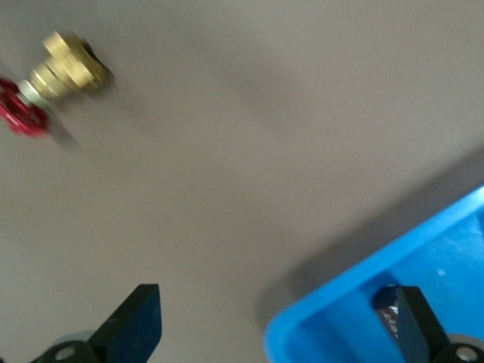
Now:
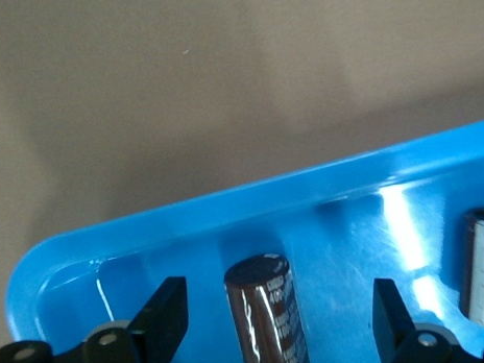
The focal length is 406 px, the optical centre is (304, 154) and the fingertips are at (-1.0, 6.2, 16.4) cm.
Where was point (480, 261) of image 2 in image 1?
out of view
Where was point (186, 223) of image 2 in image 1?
[344, 286]
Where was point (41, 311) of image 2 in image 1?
[285, 353]
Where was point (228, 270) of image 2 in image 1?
[370, 301]
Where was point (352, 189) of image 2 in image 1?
[426, 239]
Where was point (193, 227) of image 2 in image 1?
[349, 287]
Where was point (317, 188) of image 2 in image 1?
[408, 244]
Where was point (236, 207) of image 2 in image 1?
[368, 272]
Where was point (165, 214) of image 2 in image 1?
[332, 284]
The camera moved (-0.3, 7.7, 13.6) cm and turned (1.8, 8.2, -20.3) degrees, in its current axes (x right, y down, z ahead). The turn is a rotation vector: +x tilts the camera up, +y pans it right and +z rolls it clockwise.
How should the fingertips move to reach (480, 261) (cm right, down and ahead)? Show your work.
Same point in image 1: out of view, so can't triangulate
Estimated depth ≈ 16.9 cm
Right of the camera = (x − centre x) × depth / focal length = (480 − 304) × 16.9 / 406 = 7.3 cm
Down from the camera = (y − centre y) × depth / focal length = (261 − 154) × 16.9 / 406 = 4.5 cm
From the fingertips = (right, down, depth) − fingertips = (7.3, 4.5, 16.9) − (-1.0, 6.2, 16.4) = (8.3, -1.7, 0.5) cm
Between the fingers? no
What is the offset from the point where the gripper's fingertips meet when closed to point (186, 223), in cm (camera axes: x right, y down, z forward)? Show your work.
Same point in image 1: (344, 286)
Lens distortion: small
Without the rotation = (344, 286) rotated by (-1.8, -8.2, 20.3) degrees = (236, 296)
Disparity in y = 296 − 223 = 73 px
Pixels from centre = 296 − 154 = 142 px
Depth = (focal length × move down − pixels from centre × move ahead) / disparity = (406 × 7.7 − 142 × 13.6) / 73 = (3126.2 − 1931.2) / 73 = 1195 / 73 = 16.4 cm
Right of the camera = (x − centre x) × depth / focal length = (186 − 304) × 16.4 / 406 = -4.8 cm
Down from the camera = (y − centre y) × depth / focal length = (223 − 154) × 16.4 / 406 = 2.8 cm
From the fingertips = (right, down, depth) − fingertips = (-4.8, 2.8, 16.4) − (-1.0, 6.2, 16.4) = (-3.8, -3.4, 0.0) cm
Between the fingers? no
